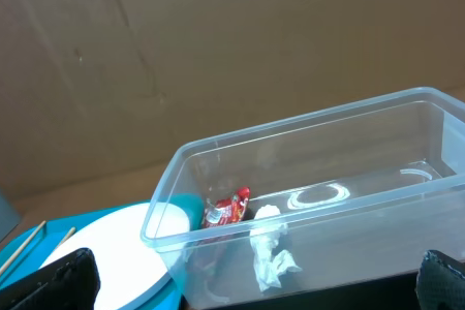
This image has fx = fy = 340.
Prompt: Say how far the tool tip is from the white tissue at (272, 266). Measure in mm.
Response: 207 millimetres

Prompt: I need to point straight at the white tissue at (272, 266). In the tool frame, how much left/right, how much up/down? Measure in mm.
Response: 13 millimetres to the right, 144 millimetres down

